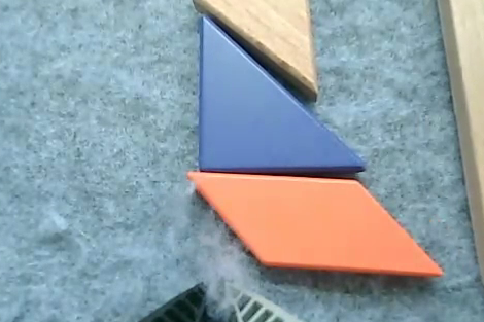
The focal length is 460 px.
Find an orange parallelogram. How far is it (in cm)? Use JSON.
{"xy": [315, 222], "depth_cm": 12.5}
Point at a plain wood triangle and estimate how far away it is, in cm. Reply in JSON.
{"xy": [270, 25], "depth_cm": 13.3}
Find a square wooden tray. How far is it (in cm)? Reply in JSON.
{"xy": [470, 122], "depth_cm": 12.8}
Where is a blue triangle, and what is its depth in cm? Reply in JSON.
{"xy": [254, 122], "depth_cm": 13.0}
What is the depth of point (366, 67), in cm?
14.0
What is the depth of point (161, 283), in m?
0.14
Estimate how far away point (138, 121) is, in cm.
14.1
